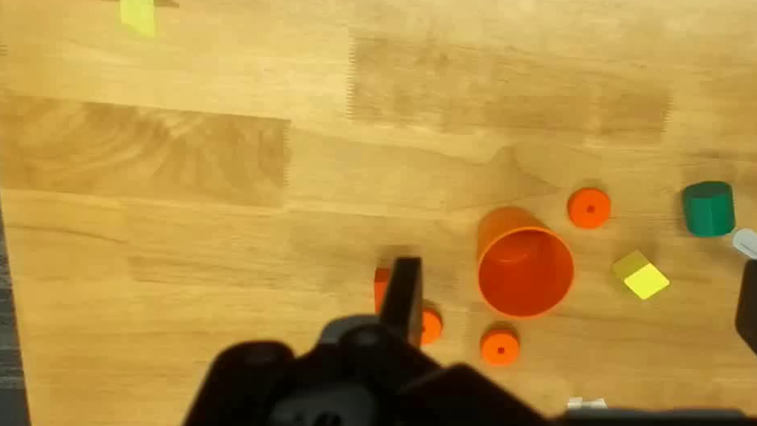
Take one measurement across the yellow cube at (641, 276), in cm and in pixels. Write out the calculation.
Actual span ≈ 4.1 cm
Endpoints: (623, 258), (657, 292)
Apparent span = √((657 − 623)² + (292 − 258)²) = 48 px
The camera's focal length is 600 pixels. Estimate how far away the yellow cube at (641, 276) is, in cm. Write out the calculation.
Depth = focal length × actual span / apparent span = 600 × 4.1 / 48 = 51.2 cm
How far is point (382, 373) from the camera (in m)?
0.10
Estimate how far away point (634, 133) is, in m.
0.51
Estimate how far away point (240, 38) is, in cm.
46.0
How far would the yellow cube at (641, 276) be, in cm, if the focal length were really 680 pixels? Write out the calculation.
Depth = focal length × actual span / apparent span = 680 × 4.1 / 48 = 58.1 cm
